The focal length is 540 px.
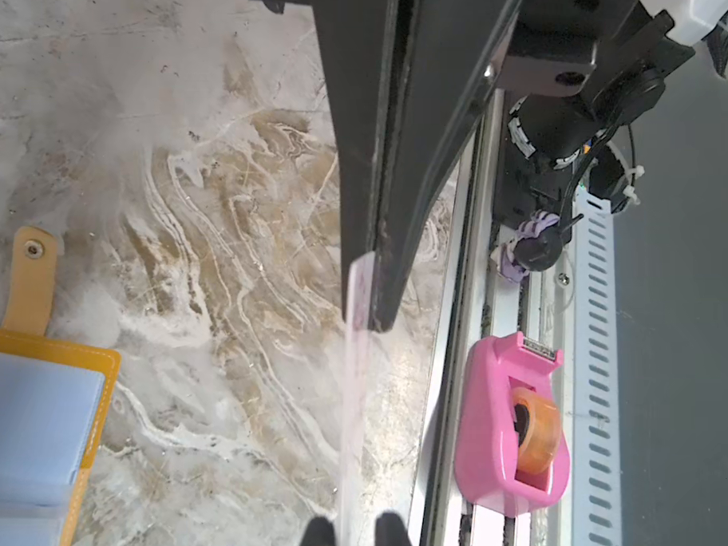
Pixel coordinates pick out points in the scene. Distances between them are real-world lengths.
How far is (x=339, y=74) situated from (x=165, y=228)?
26.0 centimetres

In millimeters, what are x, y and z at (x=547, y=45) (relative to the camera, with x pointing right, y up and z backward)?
(51, 59, -147)

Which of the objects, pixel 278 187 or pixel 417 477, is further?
pixel 278 187

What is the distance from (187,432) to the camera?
300 mm

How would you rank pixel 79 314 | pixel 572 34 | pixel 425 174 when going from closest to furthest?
pixel 425 174 → pixel 572 34 → pixel 79 314

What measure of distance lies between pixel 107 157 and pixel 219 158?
72mm

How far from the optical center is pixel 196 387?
31.0 centimetres

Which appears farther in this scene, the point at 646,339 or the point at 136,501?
the point at 646,339

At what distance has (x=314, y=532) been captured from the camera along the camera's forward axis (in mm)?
93

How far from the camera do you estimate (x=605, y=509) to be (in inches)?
14.74

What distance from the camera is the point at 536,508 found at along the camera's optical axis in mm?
331

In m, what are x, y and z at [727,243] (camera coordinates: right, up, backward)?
(0.356, 0.028, -0.537)

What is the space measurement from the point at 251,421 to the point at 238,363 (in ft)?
0.107

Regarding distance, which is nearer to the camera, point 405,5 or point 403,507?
point 405,5

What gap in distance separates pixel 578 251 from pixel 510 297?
89 mm

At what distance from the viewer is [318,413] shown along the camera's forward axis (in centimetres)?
33.1

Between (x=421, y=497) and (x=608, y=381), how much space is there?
0.179 metres

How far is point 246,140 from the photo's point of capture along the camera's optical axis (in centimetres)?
38.5

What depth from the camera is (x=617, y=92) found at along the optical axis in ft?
1.289

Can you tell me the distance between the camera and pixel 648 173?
0.536 meters

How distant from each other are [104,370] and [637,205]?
46.7 cm

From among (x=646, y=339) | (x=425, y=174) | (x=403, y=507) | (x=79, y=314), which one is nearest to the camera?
(x=425, y=174)

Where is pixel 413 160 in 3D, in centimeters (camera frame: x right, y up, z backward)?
(1.0, 2.2, -11.1)
